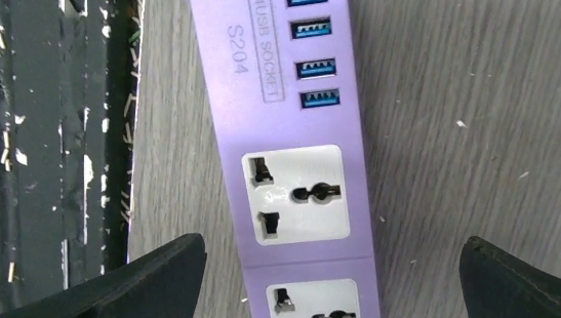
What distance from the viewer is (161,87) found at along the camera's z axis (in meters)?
0.184

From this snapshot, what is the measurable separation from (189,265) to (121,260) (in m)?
0.084

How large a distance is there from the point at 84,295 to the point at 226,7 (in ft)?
0.298

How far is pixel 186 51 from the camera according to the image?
17.9cm

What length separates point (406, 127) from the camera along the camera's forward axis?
0.169m

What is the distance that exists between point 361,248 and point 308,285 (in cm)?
2.4

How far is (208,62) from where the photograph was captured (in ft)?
0.480

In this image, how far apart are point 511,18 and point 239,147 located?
107mm

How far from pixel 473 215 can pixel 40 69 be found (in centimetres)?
18.3

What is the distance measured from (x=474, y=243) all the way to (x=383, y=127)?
6.1cm

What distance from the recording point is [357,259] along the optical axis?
0.153 m

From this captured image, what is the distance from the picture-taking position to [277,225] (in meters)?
0.159

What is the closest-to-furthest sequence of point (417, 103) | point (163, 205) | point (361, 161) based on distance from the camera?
point (361, 161) → point (417, 103) → point (163, 205)

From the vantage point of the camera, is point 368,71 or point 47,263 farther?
point 47,263

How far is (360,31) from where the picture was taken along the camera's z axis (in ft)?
0.540

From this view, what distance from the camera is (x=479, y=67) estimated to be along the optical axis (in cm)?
15.9

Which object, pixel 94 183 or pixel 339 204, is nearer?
pixel 339 204

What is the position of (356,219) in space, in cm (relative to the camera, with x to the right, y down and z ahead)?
(2.6, 2.1, 15.0)

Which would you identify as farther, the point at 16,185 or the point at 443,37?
the point at 16,185

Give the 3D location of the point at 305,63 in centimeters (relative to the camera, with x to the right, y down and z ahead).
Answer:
(0.8, -3.0, 14.2)

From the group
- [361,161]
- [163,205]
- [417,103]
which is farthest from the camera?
[163,205]

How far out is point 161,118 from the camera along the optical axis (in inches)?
7.35

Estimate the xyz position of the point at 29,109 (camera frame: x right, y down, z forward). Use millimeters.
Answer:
(-101, -20, 195)
